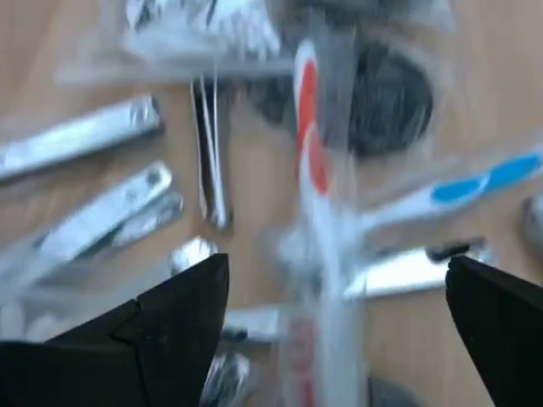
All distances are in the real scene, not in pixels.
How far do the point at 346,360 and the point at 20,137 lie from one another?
0.155m

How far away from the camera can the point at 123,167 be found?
153mm

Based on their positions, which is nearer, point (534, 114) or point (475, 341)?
point (475, 341)

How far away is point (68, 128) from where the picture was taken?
0.149 meters

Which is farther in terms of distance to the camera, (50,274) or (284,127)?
(284,127)

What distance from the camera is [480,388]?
0.131 m

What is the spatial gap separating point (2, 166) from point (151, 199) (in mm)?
55

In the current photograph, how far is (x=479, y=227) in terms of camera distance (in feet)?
0.513

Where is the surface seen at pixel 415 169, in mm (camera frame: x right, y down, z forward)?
(67, -16, 165)

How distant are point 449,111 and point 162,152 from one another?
14.0cm

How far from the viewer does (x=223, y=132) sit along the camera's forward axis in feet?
0.536

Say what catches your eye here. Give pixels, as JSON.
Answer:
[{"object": "red-and-white stick", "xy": [309, 192]}]

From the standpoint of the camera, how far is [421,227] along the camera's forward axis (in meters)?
0.154

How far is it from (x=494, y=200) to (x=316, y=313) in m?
0.100

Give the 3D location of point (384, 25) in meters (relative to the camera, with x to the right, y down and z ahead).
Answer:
(0.062, -0.098, 0.196)

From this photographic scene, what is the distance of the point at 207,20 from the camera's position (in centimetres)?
15.6

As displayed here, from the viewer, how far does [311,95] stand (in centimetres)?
15.5

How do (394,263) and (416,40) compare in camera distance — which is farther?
(416,40)
